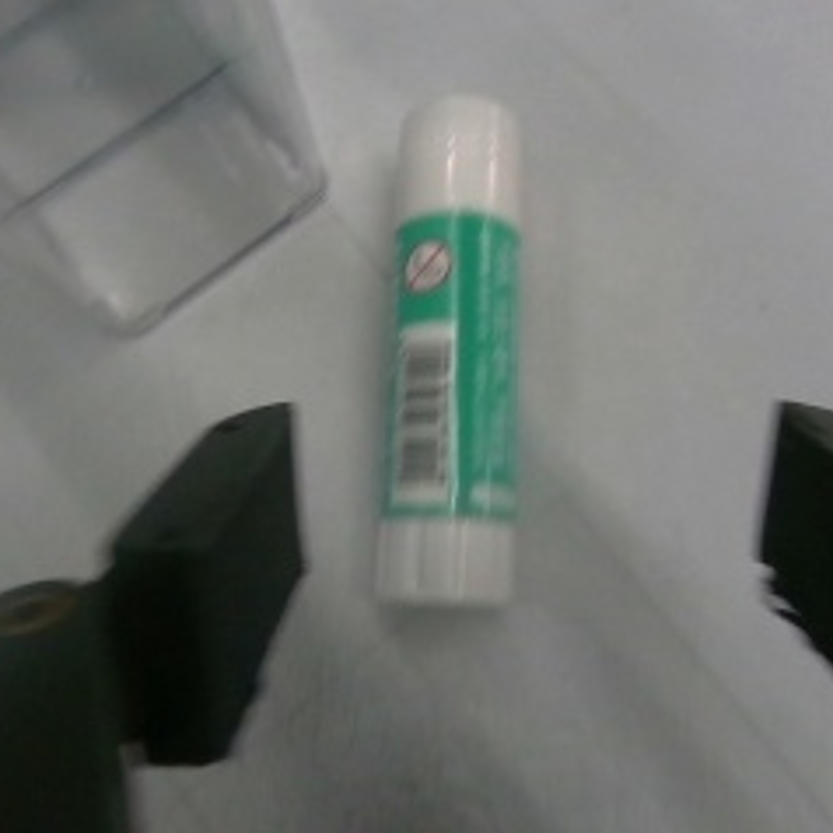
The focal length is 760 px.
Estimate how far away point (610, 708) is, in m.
0.146
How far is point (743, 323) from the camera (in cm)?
16.4
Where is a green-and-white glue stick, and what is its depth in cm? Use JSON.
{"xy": [453, 397], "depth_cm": 13.7}
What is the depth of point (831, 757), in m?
0.143
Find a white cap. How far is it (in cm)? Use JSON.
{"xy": [456, 148], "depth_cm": 14.8}
